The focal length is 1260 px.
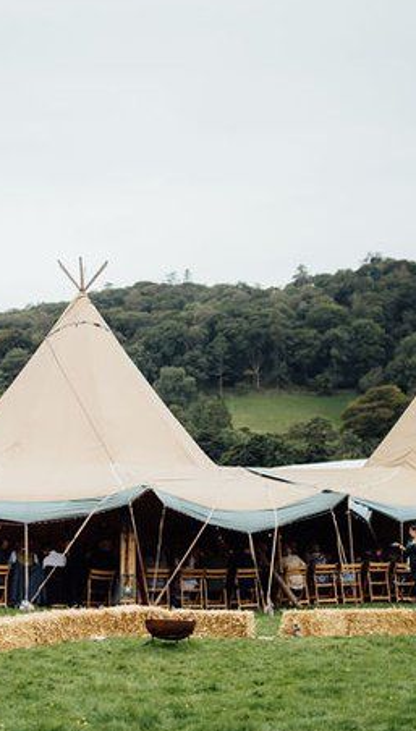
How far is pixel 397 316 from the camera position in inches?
2812

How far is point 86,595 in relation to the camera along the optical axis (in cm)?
2111

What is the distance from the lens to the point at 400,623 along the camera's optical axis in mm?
14862

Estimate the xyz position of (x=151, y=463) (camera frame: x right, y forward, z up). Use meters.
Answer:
(-1.04, 23.31, -1.81)

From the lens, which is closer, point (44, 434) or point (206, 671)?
point (206, 671)

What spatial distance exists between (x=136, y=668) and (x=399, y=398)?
168 feet

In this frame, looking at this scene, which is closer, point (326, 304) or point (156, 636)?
point (156, 636)

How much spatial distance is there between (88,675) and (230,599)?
31.9 feet

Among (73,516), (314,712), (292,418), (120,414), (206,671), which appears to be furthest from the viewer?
(292,418)

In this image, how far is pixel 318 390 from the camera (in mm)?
73827

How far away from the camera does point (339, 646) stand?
44.3 feet

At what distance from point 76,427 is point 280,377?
50886mm

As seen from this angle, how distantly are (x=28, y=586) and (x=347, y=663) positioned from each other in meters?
8.96

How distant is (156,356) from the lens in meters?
69.4

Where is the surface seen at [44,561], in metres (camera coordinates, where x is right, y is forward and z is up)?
(-2.62, 20.25, -3.15)

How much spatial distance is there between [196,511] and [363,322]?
5126cm

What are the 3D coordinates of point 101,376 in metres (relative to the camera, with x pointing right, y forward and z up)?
(-2.09, 24.72, -0.21)

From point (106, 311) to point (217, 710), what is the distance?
218 ft

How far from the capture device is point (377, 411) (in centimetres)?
6191

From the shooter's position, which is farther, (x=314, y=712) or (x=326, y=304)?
(x=326, y=304)

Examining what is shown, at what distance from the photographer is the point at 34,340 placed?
6600cm

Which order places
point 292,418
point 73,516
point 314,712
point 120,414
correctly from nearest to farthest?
point 314,712 < point 73,516 < point 120,414 < point 292,418

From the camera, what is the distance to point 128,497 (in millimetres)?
20080
